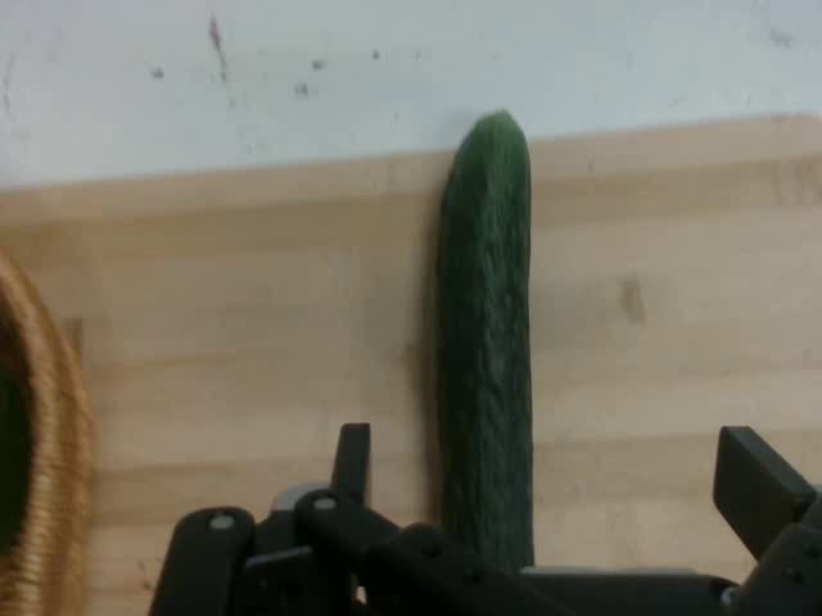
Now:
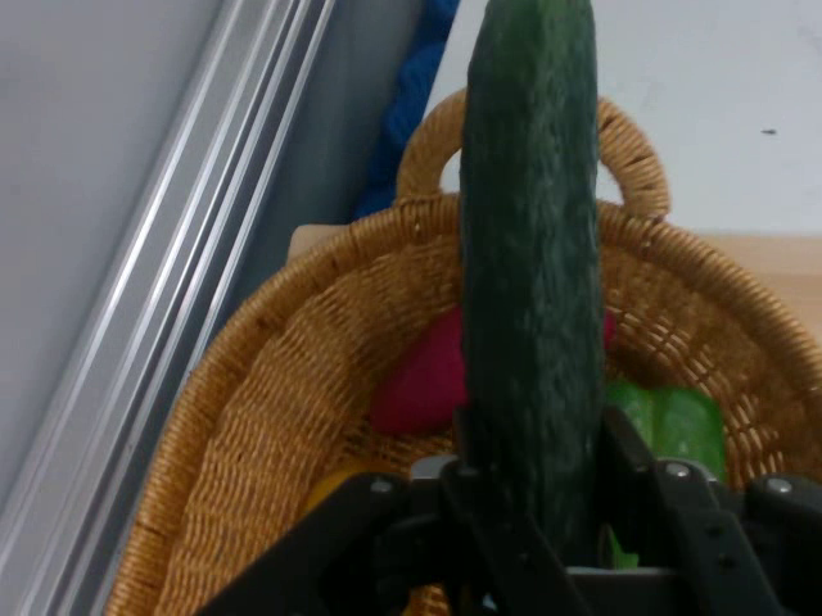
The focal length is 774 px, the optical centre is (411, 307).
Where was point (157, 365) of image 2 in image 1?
out of view
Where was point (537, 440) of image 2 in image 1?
moved
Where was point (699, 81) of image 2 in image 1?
[45, 26]
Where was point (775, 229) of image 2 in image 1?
[98, 173]
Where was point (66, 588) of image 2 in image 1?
out of view
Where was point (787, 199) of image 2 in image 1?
[113, 141]
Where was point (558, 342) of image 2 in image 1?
moved
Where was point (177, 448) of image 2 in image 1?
out of view
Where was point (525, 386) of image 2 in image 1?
moved
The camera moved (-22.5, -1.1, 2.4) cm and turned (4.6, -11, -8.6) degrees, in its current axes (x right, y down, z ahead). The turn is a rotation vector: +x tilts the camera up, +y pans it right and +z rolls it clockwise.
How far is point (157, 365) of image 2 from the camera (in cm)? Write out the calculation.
Same point in image 1: out of view, so can't triangulate
Estimated depth ≈ 38.3 cm
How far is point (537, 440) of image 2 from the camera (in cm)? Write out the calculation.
Same point in image 1: it moved, so can't triangulate
Estimated depth ≈ 14.7 cm
